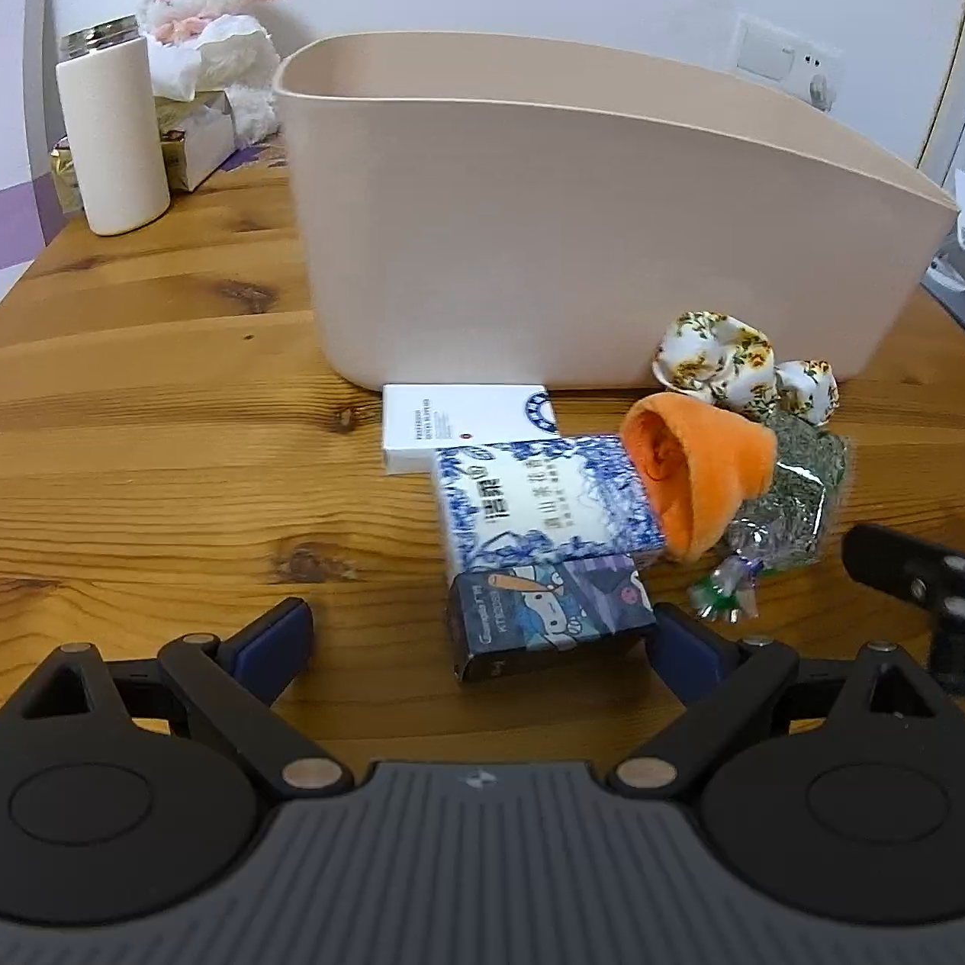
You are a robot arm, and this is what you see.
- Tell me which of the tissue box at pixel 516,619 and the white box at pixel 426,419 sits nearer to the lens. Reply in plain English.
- Should be the tissue box.
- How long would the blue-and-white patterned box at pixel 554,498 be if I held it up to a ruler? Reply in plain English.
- Roughly 6.2 centimetres.
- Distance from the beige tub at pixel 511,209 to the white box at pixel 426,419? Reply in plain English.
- 7.6 centimetres
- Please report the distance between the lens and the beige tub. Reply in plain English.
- Somewhere near 14.9 centimetres.
